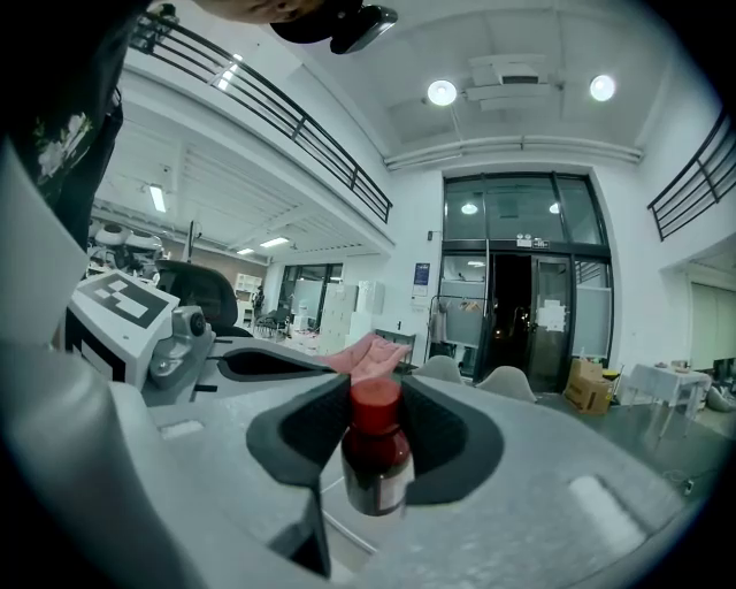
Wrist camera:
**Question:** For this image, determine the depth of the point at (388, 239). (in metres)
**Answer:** 3.58

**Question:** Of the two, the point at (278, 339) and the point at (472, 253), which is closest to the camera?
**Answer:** point at (472, 253)

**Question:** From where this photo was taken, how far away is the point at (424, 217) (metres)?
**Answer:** 3.52

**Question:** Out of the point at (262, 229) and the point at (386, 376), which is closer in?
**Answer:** point at (386, 376)

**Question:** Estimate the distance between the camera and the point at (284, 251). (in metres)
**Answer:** 5.16

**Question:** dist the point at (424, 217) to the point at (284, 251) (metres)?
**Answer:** 4.31

